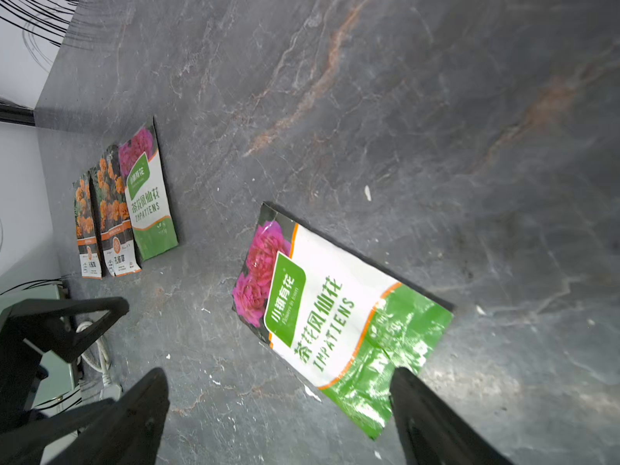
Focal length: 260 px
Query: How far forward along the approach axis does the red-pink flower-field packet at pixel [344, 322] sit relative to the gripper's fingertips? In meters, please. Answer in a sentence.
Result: Measured along the approach axis, the fingertips are short of the red-pink flower-field packet at pixel [344, 322] by 0.072 m.
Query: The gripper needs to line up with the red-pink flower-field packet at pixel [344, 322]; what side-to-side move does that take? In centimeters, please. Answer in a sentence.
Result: The left-right offset of the red-pink flower-field packet at pixel [344, 322] with respect to the end effector is 4.2 cm to the right.
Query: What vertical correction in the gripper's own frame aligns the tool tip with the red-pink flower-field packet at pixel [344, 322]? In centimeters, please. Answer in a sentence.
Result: The up/down move of the end effector in its own frame that lines it up with the red-pink flower-field packet at pixel [344, 322] is 4.4 cm down.
